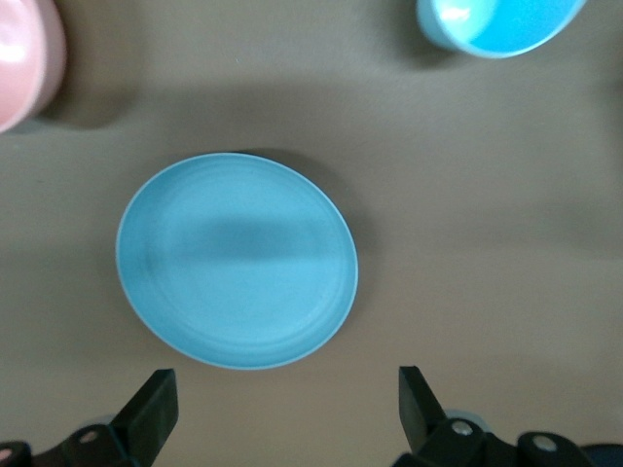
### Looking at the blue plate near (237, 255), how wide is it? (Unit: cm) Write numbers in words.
Twenty centimetres.

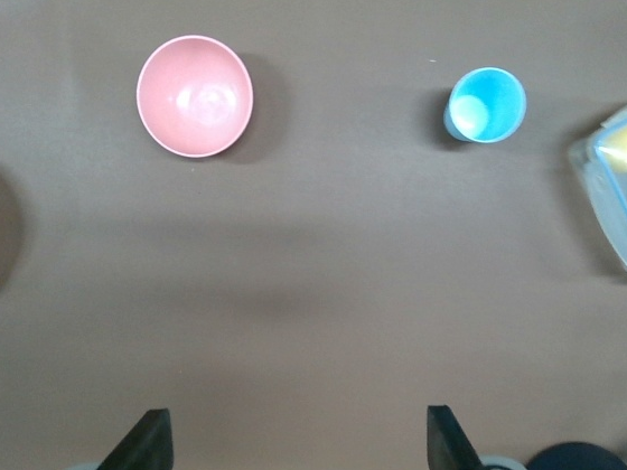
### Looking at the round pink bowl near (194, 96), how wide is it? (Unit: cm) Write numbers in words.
Thirteen centimetres.

